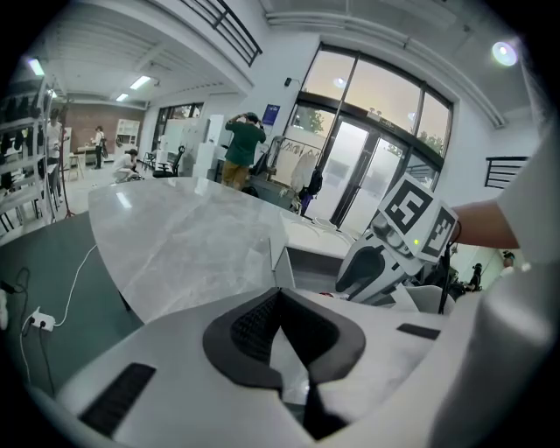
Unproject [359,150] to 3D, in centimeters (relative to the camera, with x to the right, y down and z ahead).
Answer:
(164.7, -151.9, 228.8)

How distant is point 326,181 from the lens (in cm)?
268.2

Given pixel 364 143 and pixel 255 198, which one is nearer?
pixel 255 198

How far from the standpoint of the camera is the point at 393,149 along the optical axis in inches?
79.95

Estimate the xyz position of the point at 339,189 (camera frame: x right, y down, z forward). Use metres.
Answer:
(1.277, -0.749, 2.647)

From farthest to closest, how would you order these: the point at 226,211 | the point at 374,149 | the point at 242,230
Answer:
the point at 374,149, the point at 226,211, the point at 242,230

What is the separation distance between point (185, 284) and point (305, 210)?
289.8cm

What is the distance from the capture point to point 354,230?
9.097 ft

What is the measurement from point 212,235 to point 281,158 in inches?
112.51

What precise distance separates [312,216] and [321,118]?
2192 millimetres

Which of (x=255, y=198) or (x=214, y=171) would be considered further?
(x=214, y=171)

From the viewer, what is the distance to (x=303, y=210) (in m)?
2.871

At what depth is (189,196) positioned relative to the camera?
0.444 metres

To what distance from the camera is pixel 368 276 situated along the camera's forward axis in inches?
8.16

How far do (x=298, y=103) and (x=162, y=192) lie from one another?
333.0cm

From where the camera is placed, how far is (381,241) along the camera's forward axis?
0.168 meters

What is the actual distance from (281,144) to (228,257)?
2.747 metres

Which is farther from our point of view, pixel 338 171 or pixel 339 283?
pixel 338 171

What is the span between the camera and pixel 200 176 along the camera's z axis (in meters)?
2.656

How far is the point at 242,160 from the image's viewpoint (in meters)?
1.840

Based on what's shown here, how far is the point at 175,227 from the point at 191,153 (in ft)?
11.474

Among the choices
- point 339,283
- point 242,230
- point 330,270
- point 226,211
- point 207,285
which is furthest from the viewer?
point 226,211

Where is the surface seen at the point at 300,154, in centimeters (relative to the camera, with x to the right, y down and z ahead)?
(43.2, -143.0, 250.3)
